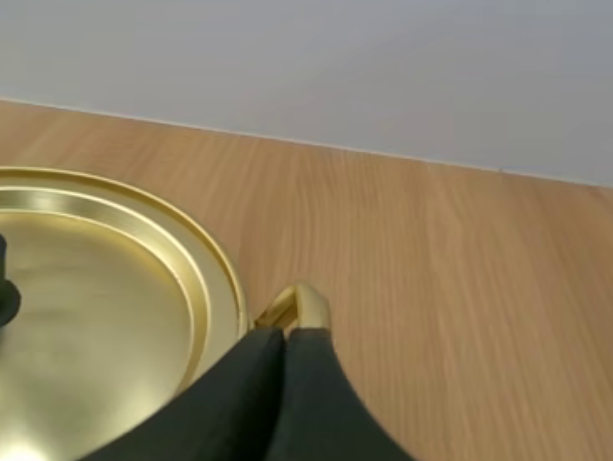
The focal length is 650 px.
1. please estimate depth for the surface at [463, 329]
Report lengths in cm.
Estimated at 33.9 centimetres.
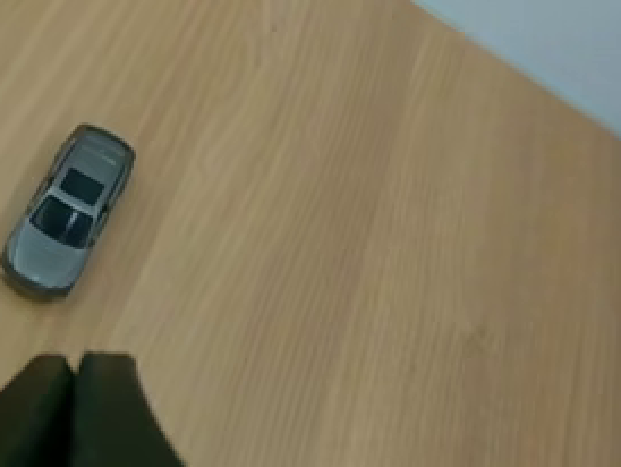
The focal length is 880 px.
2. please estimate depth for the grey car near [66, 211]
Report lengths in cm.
Estimated at 28.7 centimetres.
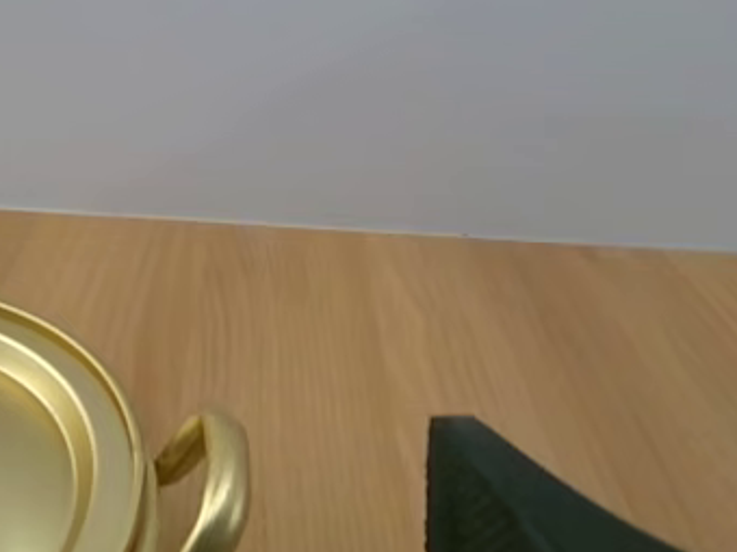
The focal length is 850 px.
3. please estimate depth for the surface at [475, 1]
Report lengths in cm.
Estimated at 43.9 centimetres.
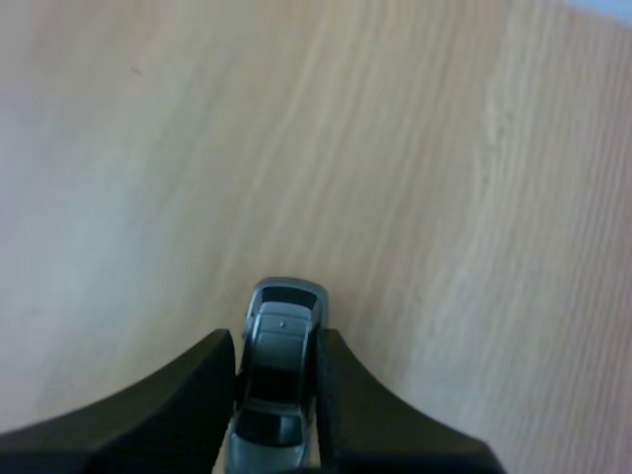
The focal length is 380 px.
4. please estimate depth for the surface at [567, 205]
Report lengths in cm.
Estimated at 15.6 centimetres.
